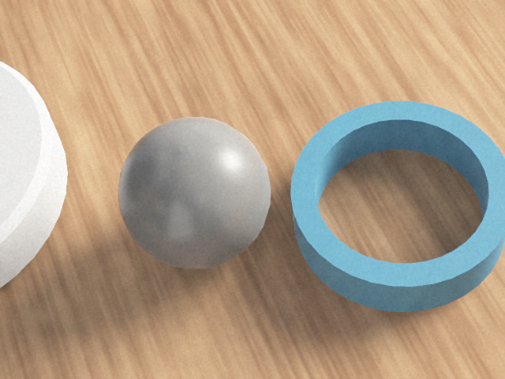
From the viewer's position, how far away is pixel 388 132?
45.0 centimetres

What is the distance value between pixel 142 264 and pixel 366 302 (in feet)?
0.342

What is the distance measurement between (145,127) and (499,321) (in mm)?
197

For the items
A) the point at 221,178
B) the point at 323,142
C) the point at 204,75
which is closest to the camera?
the point at 221,178

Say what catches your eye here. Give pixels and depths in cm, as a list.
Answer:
- ball (194,193): 38.5 cm

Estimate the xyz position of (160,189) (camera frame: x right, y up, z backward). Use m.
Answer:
(-0.037, 0.000, -0.387)

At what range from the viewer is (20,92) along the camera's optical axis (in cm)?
45.7

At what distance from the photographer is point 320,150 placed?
436mm

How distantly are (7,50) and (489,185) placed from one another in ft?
0.885

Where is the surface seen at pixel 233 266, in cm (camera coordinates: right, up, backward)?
(-0.8, -3.5, -43.4)

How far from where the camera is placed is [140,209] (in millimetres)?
393

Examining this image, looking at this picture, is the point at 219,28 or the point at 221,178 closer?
the point at 221,178

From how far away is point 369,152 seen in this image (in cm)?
46.1

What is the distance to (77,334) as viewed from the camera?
422 mm

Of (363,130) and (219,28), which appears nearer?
(363,130)

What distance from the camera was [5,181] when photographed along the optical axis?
0.429 meters

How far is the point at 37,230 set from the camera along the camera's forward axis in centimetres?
43.6

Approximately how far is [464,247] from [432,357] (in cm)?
4.8
